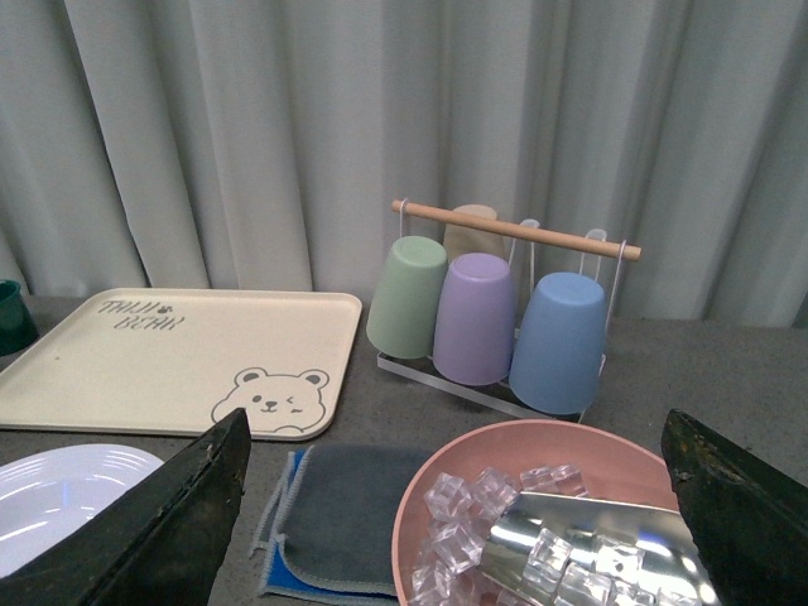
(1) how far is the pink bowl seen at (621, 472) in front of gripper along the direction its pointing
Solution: 6.6in
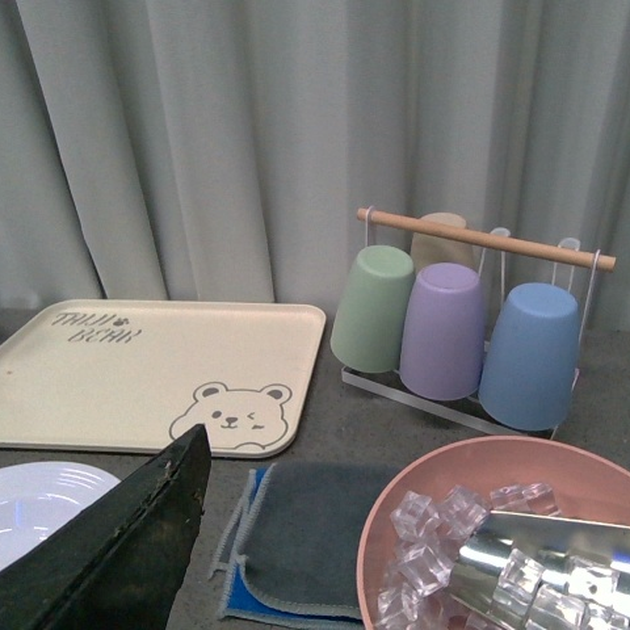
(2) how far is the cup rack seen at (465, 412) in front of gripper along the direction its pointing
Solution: 12.9in
